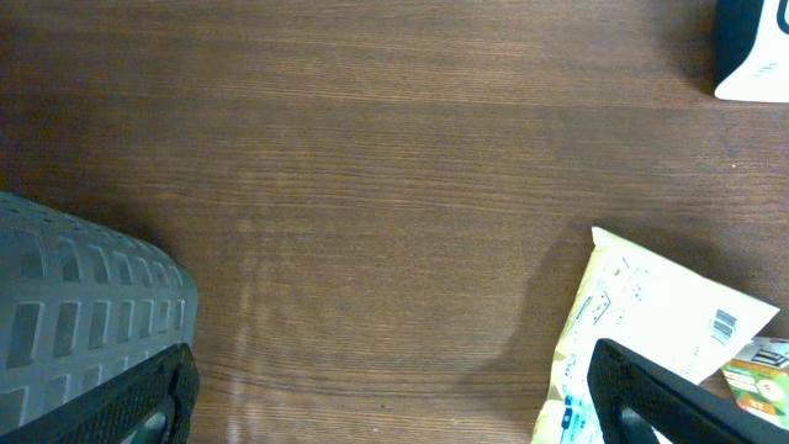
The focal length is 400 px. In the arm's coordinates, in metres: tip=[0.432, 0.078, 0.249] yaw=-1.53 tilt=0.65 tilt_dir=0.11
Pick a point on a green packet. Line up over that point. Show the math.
Green packet: pixel (757, 369)
Going straight down, the gripper lands at: (408, 318)
Gap right in the picture ~ 0.263 m
Gap up in the picture ~ -0.033 m
Picture right, in the arm's axes = (cos(yaw), sin(yaw)) = (cos(-1.53), sin(-1.53)) = (0.041, -0.999)
Picture up, in the arm's axes = (-sin(yaw), cos(yaw)) = (0.999, 0.041)
Move = gap right * picture right + gap up * picture up = 0.263 * (0.041, -0.999) + (-0.033) * (0.999, 0.041) = (-0.022, -0.264) m
Target = tip + move = (0.432, 0.078) + (-0.022, -0.264) = (0.410, -0.186) m
Length of the move = sqrt((-0.022)**2 + (-0.264)**2) = 0.265 m
Lined up before moving (within 0.02 m)? 0.265 >= 0.02, so no
